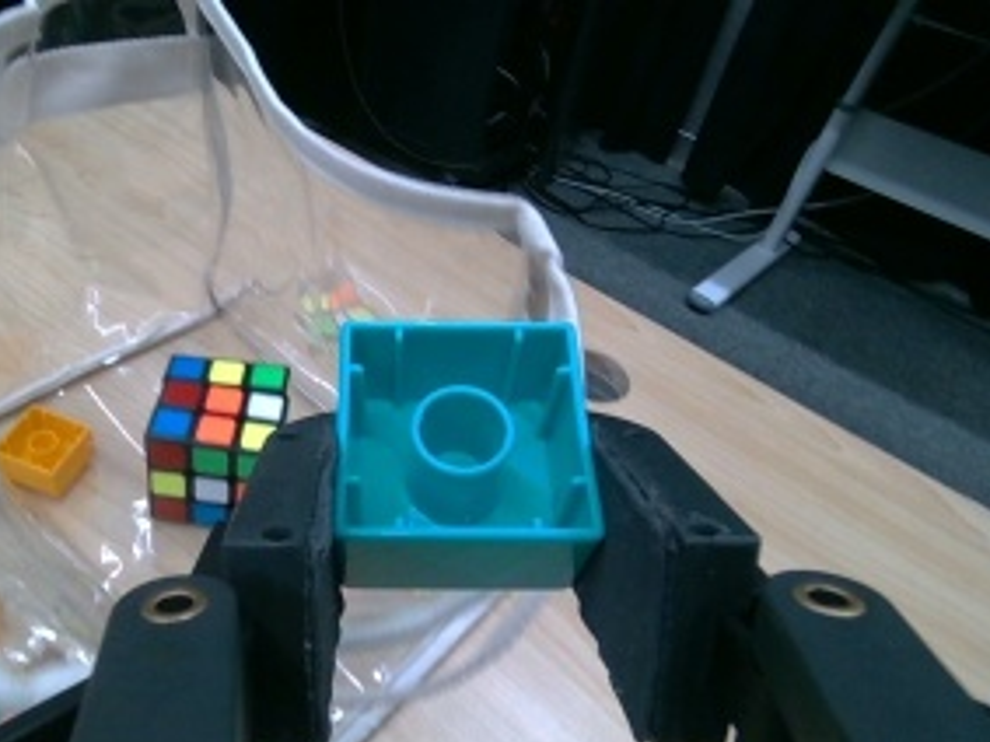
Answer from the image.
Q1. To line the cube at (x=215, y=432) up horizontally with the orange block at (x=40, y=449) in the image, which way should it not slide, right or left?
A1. right

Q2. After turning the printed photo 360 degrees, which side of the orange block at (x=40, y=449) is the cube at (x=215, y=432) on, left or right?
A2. right

